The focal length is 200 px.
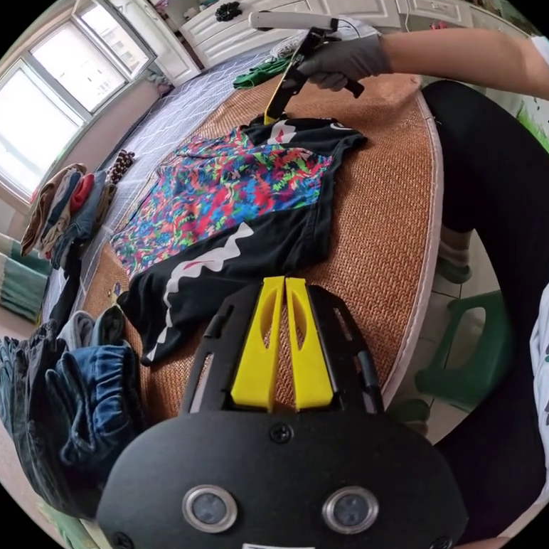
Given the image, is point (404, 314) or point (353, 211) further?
point (353, 211)

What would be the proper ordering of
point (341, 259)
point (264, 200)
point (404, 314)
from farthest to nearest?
point (264, 200) > point (341, 259) > point (404, 314)

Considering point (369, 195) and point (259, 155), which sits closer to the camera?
point (369, 195)

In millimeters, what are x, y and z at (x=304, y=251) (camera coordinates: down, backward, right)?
(-30, -258, 38)

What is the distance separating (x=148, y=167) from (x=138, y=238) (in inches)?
24.04

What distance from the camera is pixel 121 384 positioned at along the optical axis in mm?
261

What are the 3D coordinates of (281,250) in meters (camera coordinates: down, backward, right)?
(-0.034, -0.283, 0.009)

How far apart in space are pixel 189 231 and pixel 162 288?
0.143 meters

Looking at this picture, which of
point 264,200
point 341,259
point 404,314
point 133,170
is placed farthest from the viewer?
point 133,170

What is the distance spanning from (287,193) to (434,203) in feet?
0.741

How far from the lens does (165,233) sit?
1.512 feet

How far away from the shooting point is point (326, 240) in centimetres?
25.8

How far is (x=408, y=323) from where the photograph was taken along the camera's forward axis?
7.15 inches

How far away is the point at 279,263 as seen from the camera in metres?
0.276

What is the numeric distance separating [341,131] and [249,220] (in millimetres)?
255

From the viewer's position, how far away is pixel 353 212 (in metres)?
0.265

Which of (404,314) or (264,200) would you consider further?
(264,200)

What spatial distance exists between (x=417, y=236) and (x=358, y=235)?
7.9cm

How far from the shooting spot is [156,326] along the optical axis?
1.070 ft

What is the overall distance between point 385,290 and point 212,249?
28.8 cm

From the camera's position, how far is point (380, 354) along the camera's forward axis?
183mm

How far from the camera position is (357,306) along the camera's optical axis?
0.711ft

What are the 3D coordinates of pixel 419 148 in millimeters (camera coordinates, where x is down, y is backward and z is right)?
(-213, -241, 238)
